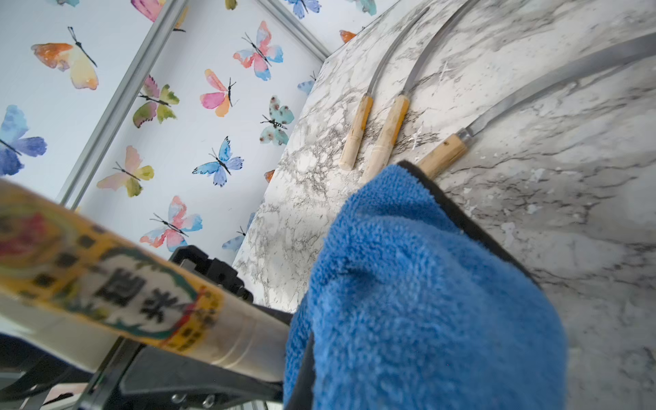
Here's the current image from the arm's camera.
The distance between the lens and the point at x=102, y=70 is 0.54 m.
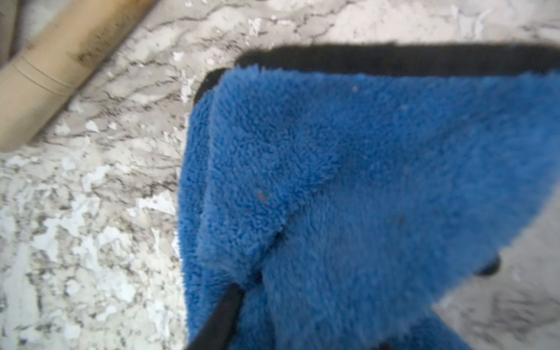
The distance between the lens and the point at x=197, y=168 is 0.10 m.
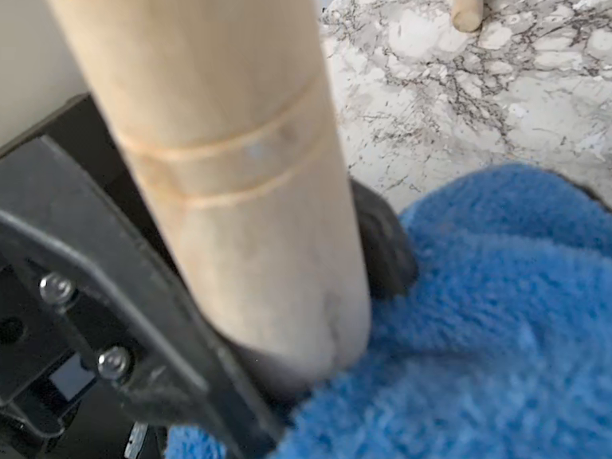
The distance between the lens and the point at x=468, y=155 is 0.36 m.
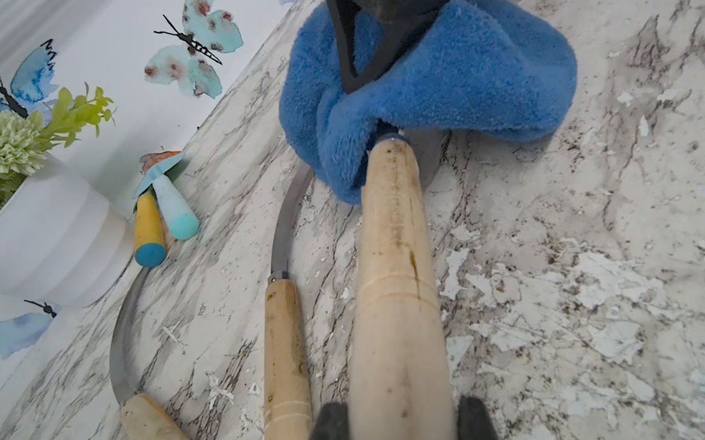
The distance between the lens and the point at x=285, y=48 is 0.51 m.
